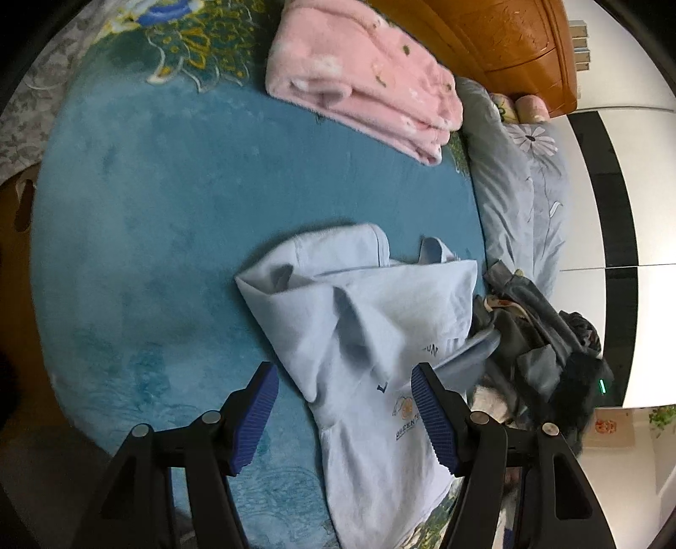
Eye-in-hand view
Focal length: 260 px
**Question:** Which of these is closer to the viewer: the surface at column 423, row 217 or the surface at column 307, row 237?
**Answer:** the surface at column 307, row 237

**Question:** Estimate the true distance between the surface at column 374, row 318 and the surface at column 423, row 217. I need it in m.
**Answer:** 0.198 m

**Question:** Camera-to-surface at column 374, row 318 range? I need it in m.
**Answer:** 0.234 m

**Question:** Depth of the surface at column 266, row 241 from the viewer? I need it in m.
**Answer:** 0.184 m

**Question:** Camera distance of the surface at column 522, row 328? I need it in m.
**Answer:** 0.458 m

